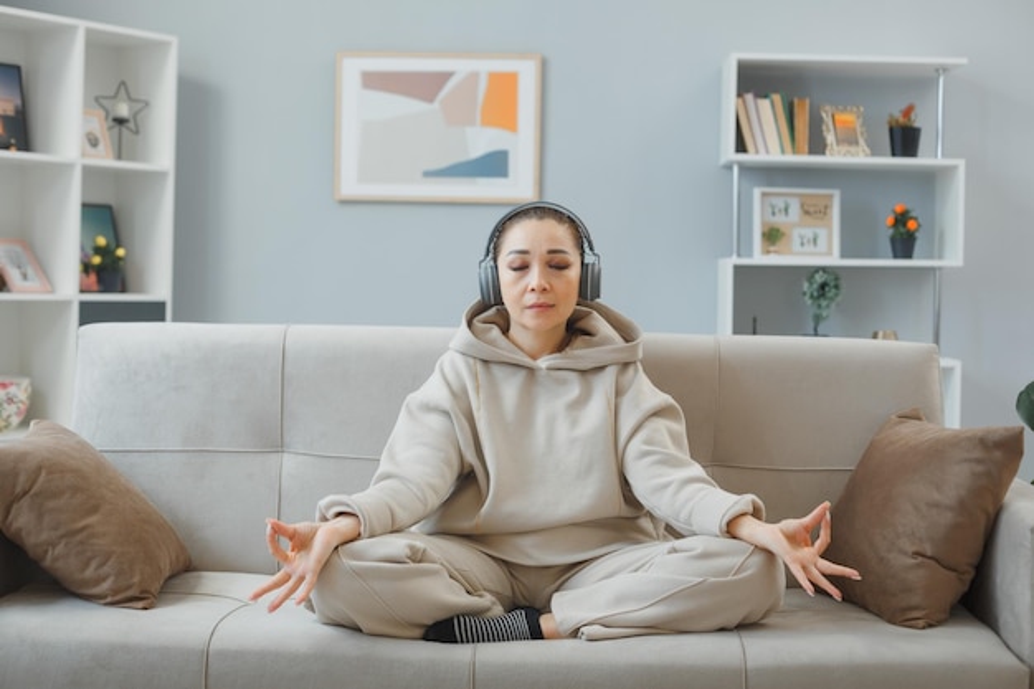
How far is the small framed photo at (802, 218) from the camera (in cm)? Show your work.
Endpoints: (753, 223), (840, 223)
Actual span ≈ 28.6 cm
Span in pixels = 840 - 753 = 87 px
Focal length ≈ 1270 px
Distance from the camera = focal length * actual span / span in pixels = 1270 * 28.6 / 87 = 417.5 cm
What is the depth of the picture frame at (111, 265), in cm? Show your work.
Endpoints: (103, 203), (103, 292)
Actual span ≈ 29.1 cm
Span in pixels = 292 - 203 = 89 px
Distance from the camera = focal length * actual span / span in pixels = 1270 * 29.1 / 89 = 415.2 cm
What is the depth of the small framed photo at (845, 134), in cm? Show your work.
Endpoints: (845, 106), (845, 156)
Actual span ≈ 16.4 cm
Span in pixels = 156 - 106 = 50 px
Distance from the camera = focal length * actual span / span in pixels = 1270 * 16.4 / 50 = 416.6 cm
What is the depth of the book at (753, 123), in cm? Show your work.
Endpoints: (747, 92), (763, 154)
Actual span ≈ 20.2 cm
Span in pixels = sqrt((763 - 747)^2 + (154 - 92)^2) = 64 px
Distance from the camera = focal length * actual span / span in pixels = 1270 * 20.2 / 64 = 400.8 cm
